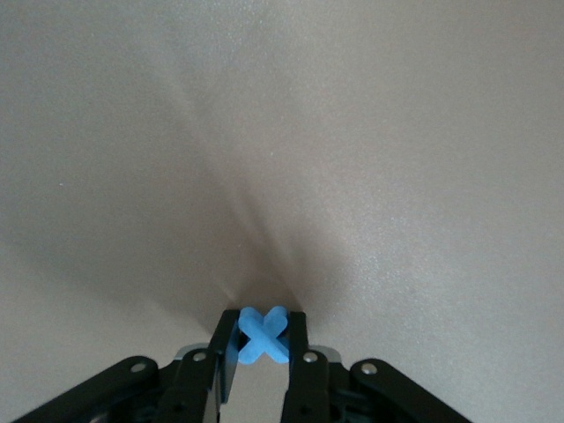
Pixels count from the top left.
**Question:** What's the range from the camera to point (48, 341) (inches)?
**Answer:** 6.0 in

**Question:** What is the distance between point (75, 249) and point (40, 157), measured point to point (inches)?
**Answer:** 1.6 in

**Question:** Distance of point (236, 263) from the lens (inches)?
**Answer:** 5.9 in

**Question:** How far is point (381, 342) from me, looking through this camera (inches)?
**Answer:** 6.3 in

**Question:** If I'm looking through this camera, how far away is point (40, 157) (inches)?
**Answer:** 5.5 in

